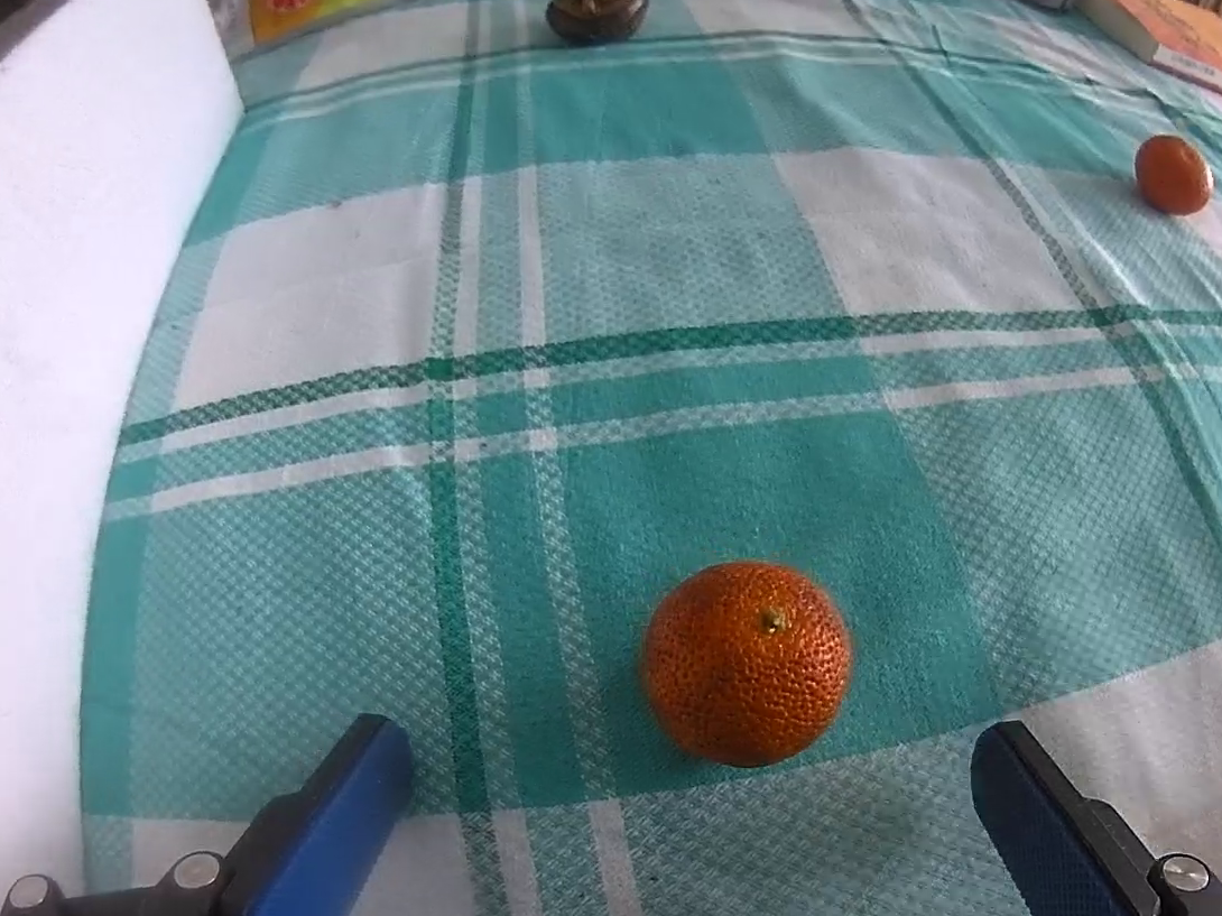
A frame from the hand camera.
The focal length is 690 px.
How long would a straight line from the dark brown fruit at (594, 6) to the green checked tablecloth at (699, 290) be in mm?
160 millimeters or so.
Could you tell me the width of the bumpy orange tangerine in mm?
32 millimeters
the depth at the bumpy orange tangerine in mm?
Approximately 96 millimeters.
